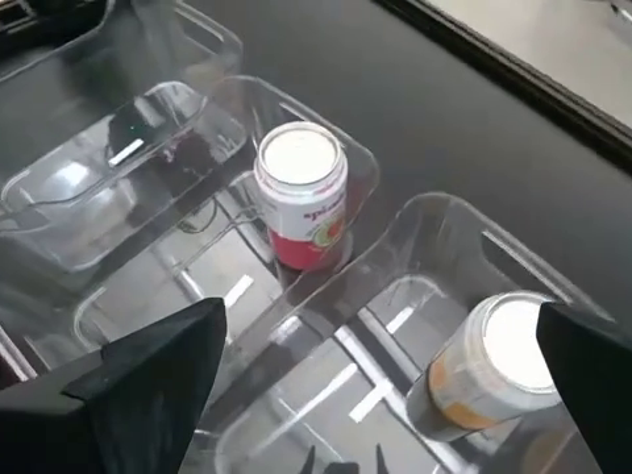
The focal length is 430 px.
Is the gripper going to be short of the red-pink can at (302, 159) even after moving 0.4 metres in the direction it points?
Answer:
No
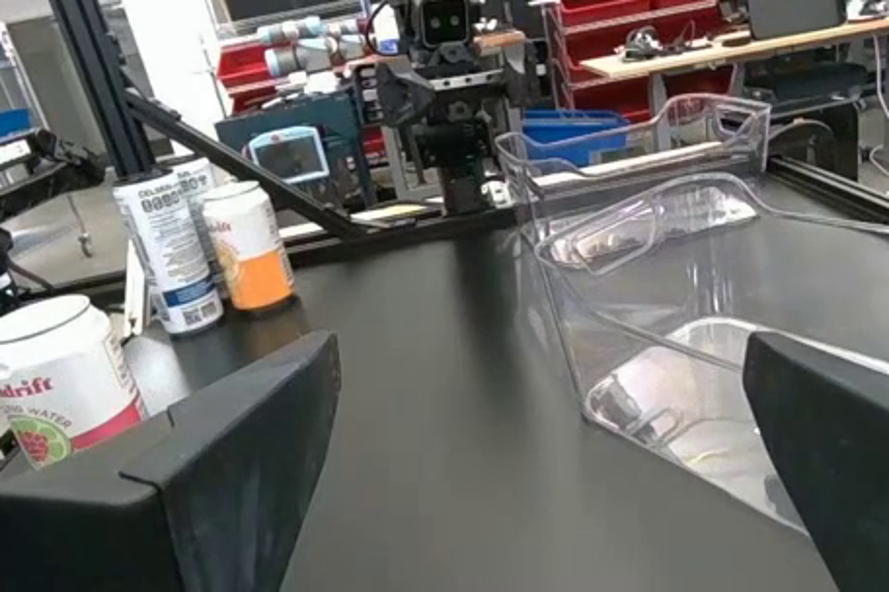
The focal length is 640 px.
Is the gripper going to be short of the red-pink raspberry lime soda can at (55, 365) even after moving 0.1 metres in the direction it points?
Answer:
Yes
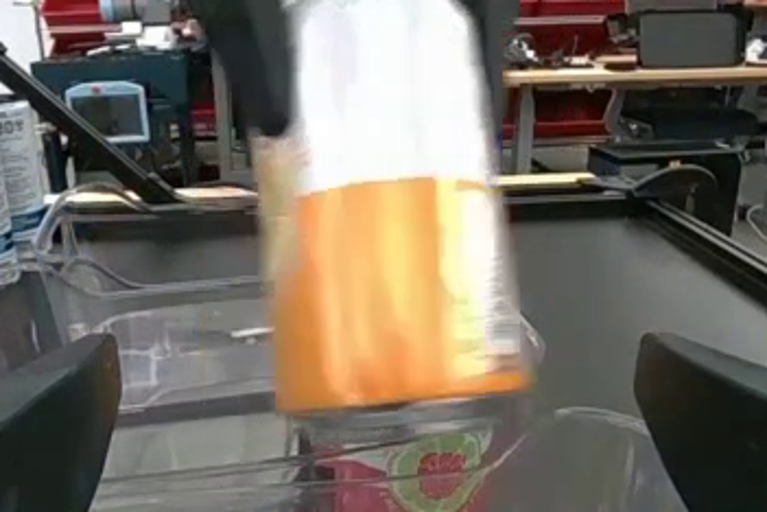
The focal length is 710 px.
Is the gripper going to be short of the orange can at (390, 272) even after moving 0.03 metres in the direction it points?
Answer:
Yes
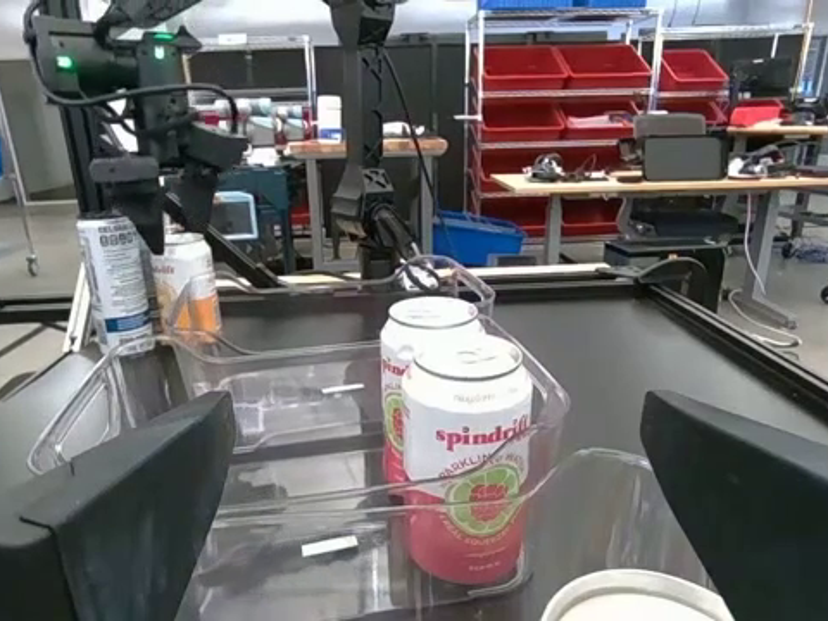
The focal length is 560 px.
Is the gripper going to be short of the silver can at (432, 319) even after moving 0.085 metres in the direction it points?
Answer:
Yes
